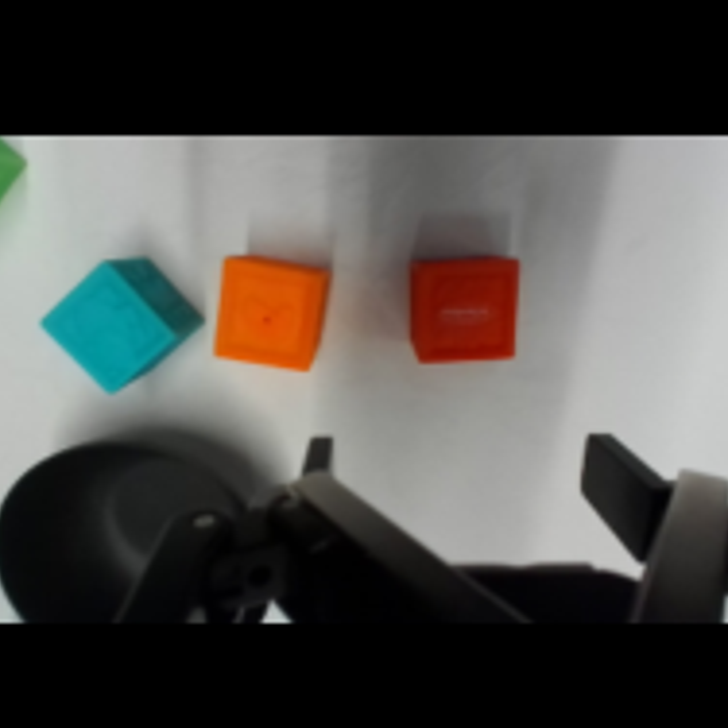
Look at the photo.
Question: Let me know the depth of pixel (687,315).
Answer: Approx. 30.6 cm.

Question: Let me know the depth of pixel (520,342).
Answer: Approx. 31.2 cm.

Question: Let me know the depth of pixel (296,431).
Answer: Approx. 32.7 cm.

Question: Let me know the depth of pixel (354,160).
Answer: Approx. 28.8 cm.

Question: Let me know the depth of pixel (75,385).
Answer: Approx. 32.1 cm.

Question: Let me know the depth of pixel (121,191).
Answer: Approx. 29.4 cm.

